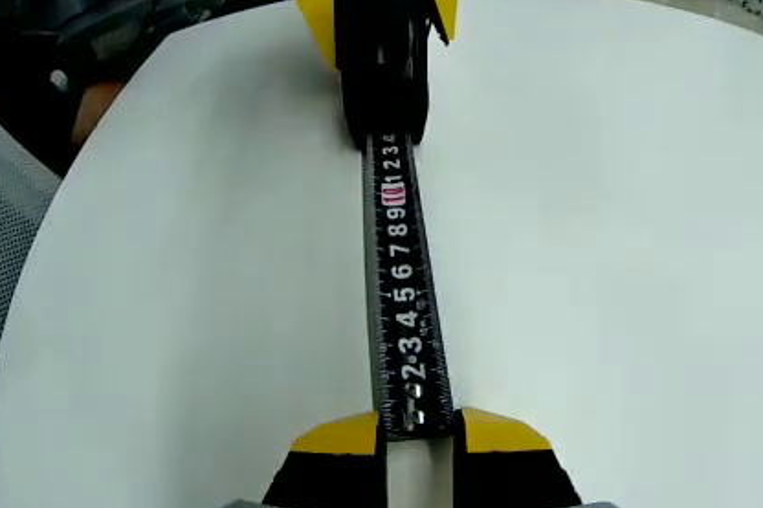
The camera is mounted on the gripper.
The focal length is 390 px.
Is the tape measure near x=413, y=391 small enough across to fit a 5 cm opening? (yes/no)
Yes

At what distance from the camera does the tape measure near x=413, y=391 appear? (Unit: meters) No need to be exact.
About 0.12 m

